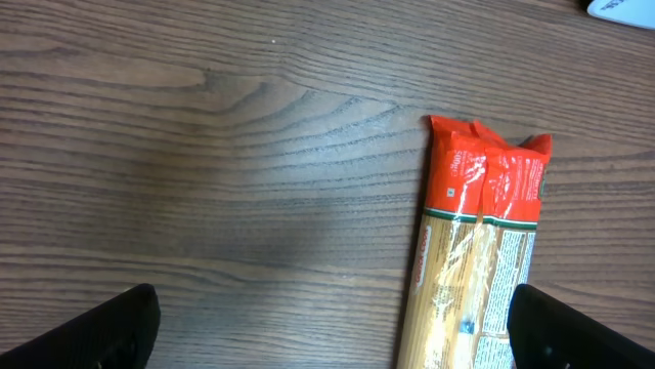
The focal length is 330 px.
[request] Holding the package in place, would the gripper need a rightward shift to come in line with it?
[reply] Yes.
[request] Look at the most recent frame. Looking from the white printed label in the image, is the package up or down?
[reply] Up.
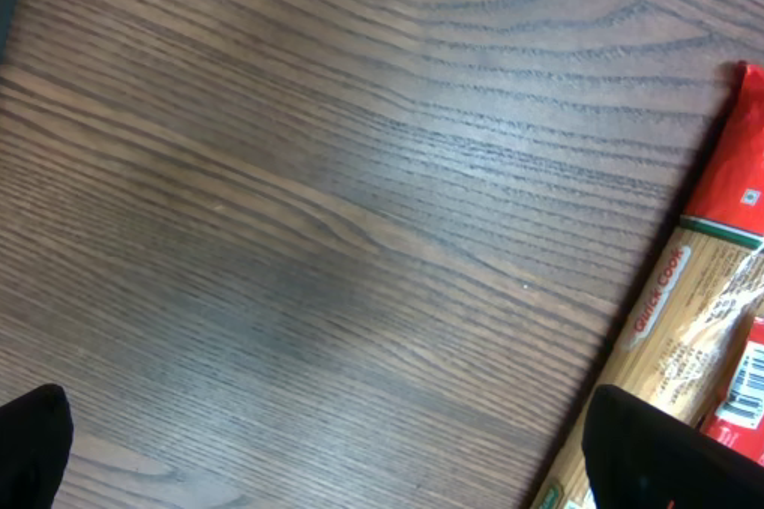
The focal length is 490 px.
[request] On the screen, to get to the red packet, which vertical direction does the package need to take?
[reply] Down.
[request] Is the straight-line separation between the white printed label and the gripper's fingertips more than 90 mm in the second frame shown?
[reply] Yes.
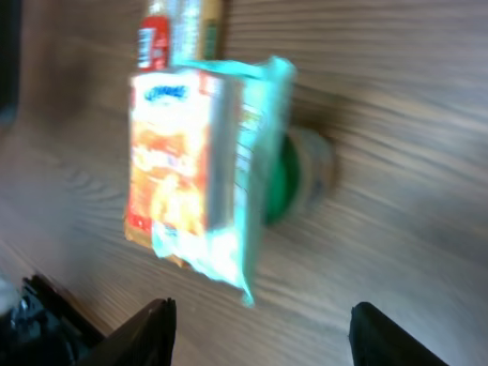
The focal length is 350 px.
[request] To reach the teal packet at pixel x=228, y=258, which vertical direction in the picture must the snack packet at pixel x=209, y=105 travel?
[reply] Down.
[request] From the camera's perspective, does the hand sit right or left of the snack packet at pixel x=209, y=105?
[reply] Right.
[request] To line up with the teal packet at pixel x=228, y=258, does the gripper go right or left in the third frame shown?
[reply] Left.
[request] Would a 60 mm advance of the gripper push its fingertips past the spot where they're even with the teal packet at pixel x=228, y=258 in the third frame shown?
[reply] No.
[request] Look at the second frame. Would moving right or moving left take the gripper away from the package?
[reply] Left.
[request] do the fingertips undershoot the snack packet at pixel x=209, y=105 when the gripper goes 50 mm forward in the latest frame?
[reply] Yes.
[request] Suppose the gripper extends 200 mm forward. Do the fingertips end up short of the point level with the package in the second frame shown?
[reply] No.
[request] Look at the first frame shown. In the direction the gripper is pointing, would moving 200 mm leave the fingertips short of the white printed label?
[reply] No.
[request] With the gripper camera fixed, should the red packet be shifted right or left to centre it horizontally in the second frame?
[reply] Left.
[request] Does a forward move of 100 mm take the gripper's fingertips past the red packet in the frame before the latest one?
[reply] Yes.
